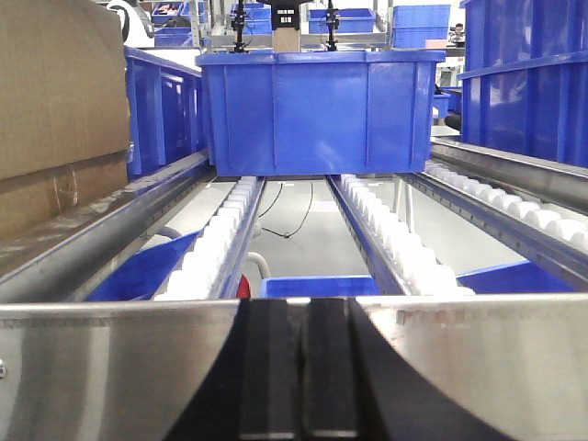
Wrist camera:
the surface at [411, 51] distance from lens (meters)	0.636
more distant: the surface at [477, 364] or the surface at [360, 91]	surface at [360, 91]
the surface at [503, 230] distance from lens (meters)	0.475
